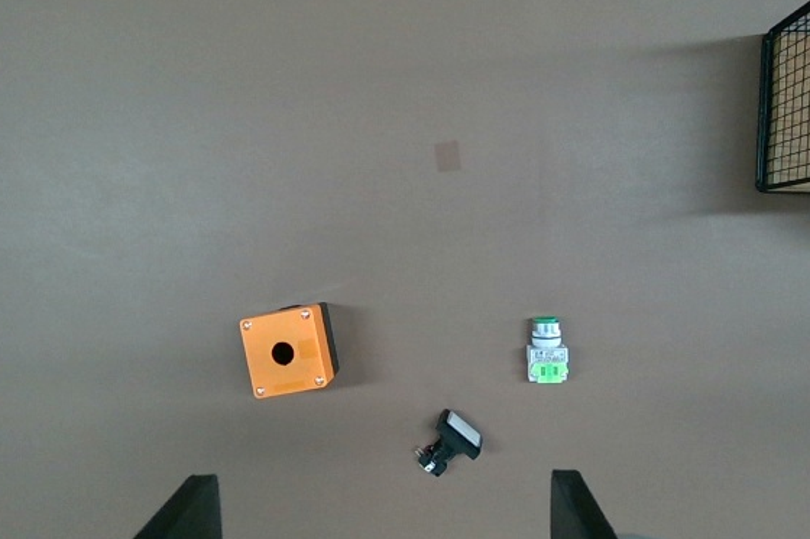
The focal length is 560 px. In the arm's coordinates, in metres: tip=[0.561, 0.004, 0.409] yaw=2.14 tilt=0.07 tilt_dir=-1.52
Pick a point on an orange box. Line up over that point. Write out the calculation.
Orange box: pixel (290, 343)
Where the gripper would land: (438, 311)
Offset right in the image ≈ -0.137 m
Offset up in the image ≈ -0.020 m
Image right, in the arm's axes = (cos(yaw), sin(yaw)) = (cos(2.14), sin(2.14)) = (-0.539, 0.842)
Image up, in the arm's axes = (-sin(yaw), cos(yaw)) = (-0.842, -0.539)
Move = offset right × image right + offset up × image up = -0.137 × (-0.539, 0.842) + (-0.020) × (-0.842, -0.539) = (0.091, -0.105) m
Goal = tip + move = (0.561, 0.004) + (0.091, -0.105) = (0.652, -0.101) m
Length of the move = √(0.091² + (-0.105)²) = 0.139 m
Lined up before the move (within 0.02 m)? 0.139 ≥ 0.02, so no
